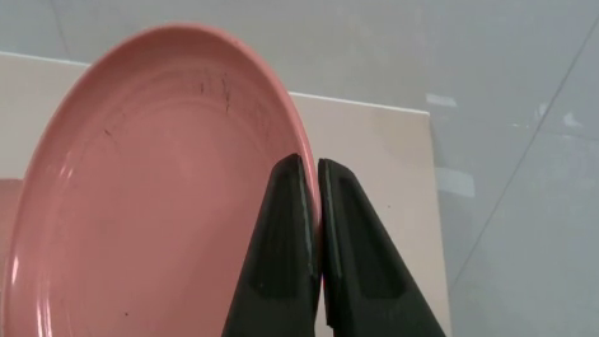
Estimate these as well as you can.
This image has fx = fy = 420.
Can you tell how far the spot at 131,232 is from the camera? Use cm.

18.7 centimetres.

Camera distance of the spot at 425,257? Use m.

Somewhere near 0.485 metres.

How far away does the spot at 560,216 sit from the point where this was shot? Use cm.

The camera is 76.0 centimetres from the spot at 560,216.

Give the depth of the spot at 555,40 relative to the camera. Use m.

About 0.573 metres from the camera.

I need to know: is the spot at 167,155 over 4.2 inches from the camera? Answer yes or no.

yes

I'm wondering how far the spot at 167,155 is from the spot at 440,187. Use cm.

~64.6 centimetres

